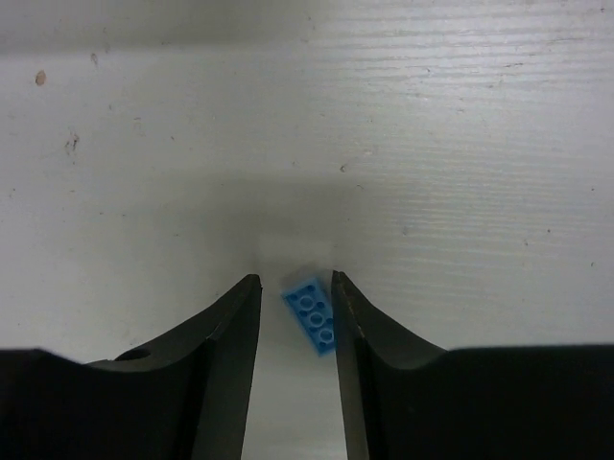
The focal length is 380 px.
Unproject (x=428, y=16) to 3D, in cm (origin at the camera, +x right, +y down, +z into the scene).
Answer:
(4.0, -7.3, 12.7)

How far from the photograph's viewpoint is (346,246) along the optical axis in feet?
0.487

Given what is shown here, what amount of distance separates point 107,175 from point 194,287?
58 mm

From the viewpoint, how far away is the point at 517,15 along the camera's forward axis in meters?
0.124

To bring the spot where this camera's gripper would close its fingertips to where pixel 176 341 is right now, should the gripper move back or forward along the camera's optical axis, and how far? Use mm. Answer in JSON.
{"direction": "back", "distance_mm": 66}

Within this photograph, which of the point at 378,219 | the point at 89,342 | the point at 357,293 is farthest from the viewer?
the point at 89,342

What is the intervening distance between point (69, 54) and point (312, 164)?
0.102 meters

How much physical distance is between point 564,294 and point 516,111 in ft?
0.236

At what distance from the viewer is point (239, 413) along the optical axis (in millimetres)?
101

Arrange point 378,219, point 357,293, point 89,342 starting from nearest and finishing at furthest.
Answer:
point 357,293, point 378,219, point 89,342

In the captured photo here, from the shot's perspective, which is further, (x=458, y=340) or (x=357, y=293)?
(x=458, y=340)

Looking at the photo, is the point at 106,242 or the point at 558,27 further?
the point at 106,242

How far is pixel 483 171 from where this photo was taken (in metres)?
0.136

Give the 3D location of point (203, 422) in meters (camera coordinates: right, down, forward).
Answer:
(-0.019, 0.034, 0.068)

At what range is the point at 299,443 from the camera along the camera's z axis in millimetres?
172

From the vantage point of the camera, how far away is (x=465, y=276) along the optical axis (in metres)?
0.146

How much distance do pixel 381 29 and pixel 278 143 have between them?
53 millimetres

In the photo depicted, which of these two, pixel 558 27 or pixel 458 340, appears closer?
pixel 558 27

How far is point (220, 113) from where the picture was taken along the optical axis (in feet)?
0.466

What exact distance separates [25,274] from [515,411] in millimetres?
199

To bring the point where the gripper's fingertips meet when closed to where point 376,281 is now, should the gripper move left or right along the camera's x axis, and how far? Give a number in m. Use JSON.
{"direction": "right", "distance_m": 0.032}

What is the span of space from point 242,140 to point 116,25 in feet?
0.205

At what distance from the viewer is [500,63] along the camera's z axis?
0.128 m

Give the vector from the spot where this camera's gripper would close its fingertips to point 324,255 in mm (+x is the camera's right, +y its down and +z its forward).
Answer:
(11, -10, 1)

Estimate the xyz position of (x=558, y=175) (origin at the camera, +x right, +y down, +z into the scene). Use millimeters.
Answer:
(89, -20, 134)

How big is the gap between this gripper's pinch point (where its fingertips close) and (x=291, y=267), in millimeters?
7

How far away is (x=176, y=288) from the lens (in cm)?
16.1
